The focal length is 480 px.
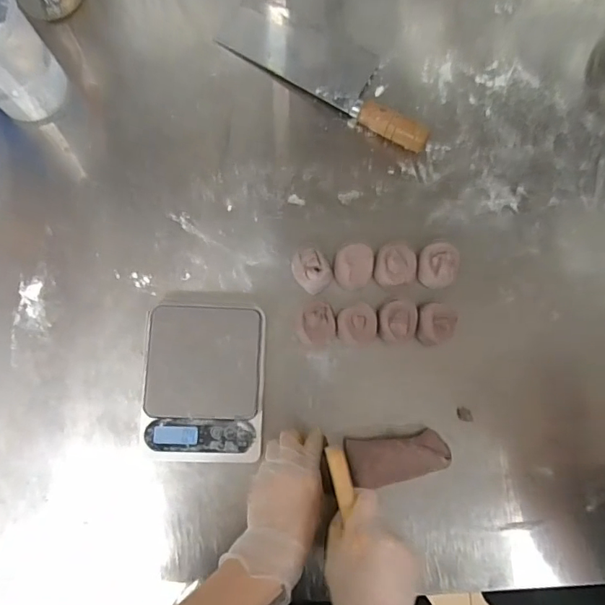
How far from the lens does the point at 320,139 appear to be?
606 mm

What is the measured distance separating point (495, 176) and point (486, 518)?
1.339 feet

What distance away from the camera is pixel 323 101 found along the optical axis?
0.61 m

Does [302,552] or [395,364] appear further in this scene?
[395,364]

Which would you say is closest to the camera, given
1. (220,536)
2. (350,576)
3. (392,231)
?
(350,576)

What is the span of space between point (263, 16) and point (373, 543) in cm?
64.0

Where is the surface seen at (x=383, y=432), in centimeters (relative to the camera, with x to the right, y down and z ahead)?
(9.6, 15.3, 56.6)

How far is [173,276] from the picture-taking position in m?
0.58

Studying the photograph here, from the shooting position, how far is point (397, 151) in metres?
0.61

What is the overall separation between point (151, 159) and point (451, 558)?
1.926 feet

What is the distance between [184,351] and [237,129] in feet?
0.93

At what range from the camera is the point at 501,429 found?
0.56 meters

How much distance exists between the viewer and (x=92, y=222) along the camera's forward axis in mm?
581

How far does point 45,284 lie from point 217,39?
1.217 ft

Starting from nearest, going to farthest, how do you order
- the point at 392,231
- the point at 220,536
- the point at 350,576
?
1. the point at 350,576
2. the point at 220,536
3. the point at 392,231

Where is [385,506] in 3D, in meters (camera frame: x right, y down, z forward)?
(0.091, 0.223, 0.527)

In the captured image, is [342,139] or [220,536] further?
[342,139]

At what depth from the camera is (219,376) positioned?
52.5 cm

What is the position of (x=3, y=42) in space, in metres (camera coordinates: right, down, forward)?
(-0.300, -0.262, 0.483)

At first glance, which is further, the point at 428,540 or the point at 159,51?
the point at 159,51

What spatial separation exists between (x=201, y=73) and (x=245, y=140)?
0.347 feet

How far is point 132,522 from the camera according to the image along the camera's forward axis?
540mm

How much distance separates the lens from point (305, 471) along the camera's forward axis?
0.47 m
